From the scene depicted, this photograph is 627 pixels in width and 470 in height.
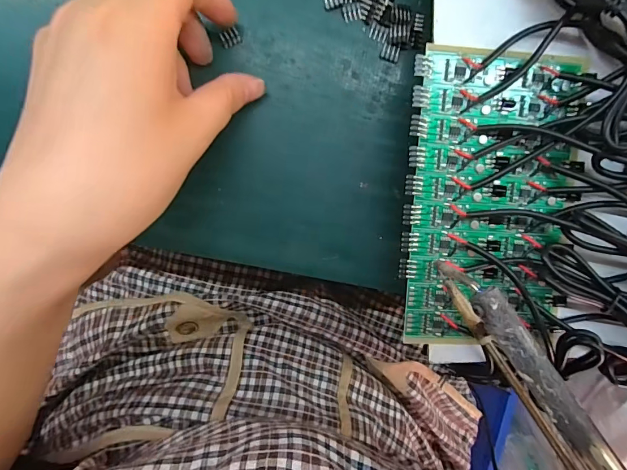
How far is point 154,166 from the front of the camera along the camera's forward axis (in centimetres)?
15.7

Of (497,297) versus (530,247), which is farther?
(530,247)

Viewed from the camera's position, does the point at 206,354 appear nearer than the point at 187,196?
No

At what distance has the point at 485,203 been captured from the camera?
0.607 ft

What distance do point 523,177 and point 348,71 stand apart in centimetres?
10.6

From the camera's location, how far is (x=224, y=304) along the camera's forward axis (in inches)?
12.07

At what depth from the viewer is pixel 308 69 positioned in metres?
0.211

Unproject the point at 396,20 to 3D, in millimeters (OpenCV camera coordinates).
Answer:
(44, -114, 206)

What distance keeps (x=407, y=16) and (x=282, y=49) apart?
0.068 m

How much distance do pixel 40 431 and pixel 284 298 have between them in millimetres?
203

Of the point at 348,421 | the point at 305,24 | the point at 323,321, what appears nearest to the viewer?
the point at 305,24

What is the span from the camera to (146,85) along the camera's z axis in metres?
0.148

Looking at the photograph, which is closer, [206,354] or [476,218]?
[476,218]

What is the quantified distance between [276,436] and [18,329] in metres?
0.110

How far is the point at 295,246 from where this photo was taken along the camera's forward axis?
0.734 feet

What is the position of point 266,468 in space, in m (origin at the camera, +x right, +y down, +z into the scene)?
(-0.018, 0.091, 0.156)

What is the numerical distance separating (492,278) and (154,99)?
167 millimetres

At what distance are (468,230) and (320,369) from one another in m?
0.176

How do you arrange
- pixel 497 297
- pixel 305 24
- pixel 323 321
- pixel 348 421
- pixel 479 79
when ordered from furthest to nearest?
pixel 323 321 > pixel 348 421 > pixel 305 24 > pixel 479 79 > pixel 497 297

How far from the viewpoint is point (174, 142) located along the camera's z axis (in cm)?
16.3

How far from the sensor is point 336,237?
0.733 feet

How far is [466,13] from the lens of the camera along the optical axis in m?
0.175

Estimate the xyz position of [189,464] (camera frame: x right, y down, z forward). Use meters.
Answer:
(-0.050, 0.094, 0.167)
